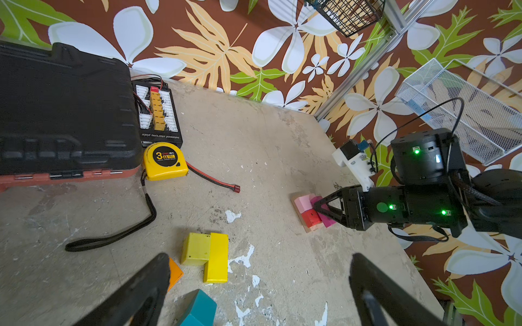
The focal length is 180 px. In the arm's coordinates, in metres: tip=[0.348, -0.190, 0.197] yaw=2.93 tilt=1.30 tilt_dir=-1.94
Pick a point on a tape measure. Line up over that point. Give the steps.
Tape measure: at (165, 161)
Spot straight below the gripper: (172, 318)
Error right in the image: about -0.072 m
Error up in the image: about 0.168 m
Image right, in the arm's axes = (cos(yaw), sin(yaw)) = (cos(2.93), sin(2.93)) = (-0.978, 0.210)
Image up, in the arm's axes = (-sin(yaw), cos(yaw)) = (-0.210, -0.978)
Move = error right * image right + error up * image up = -0.072 * (-0.978, 0.210) + 0.168 * (-0.210, -0.978) = (0.035, -0.179) m
Target = tip + move = (0.348, -0.190) + (0.035, -0.179) = (0.383, -0.369) m
Length of the move = sqrt(0.035^2 + (-0.179)^2) = 0.182 m
Lined up to begin with (within 0.02 m)? 0.182 >= 0.02, so no
